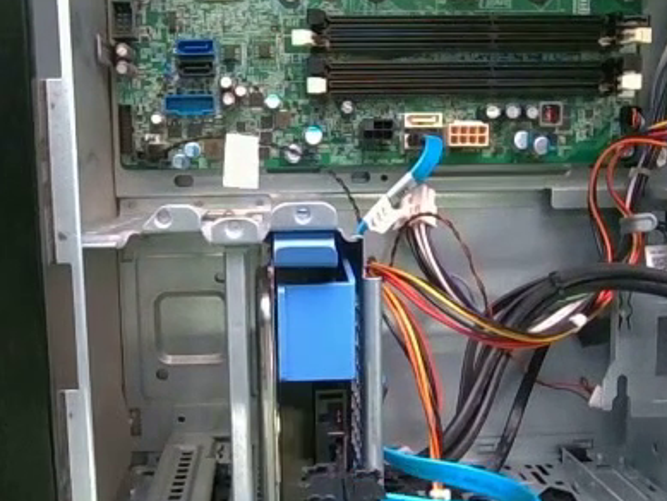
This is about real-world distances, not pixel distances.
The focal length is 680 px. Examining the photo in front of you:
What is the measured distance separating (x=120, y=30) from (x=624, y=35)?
23.0 cm

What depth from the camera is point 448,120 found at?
1.069 ft

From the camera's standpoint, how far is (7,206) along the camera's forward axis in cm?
15.7

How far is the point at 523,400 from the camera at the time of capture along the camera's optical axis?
1.157ft

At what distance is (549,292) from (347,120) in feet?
0.393

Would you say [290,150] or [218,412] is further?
[218,412]

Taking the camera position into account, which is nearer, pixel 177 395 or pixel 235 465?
pixel 235 465

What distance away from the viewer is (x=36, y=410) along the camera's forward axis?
0.162m

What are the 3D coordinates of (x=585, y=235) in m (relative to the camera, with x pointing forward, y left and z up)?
(0.354, -0.129, 0.007)

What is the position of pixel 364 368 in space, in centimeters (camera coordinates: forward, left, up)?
(19.8, -0.9, -3.4)

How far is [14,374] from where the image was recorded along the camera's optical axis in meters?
0.161

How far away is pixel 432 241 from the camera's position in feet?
1.128

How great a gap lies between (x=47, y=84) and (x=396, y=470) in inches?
7.03

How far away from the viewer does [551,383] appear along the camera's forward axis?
0.363m

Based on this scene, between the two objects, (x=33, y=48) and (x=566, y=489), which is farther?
(x=566, y=489)

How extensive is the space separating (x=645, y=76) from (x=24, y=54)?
29.4 cm

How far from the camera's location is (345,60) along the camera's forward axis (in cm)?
31.6

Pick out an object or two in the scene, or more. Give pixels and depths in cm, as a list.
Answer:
- disk (312,325): 18.5 cm
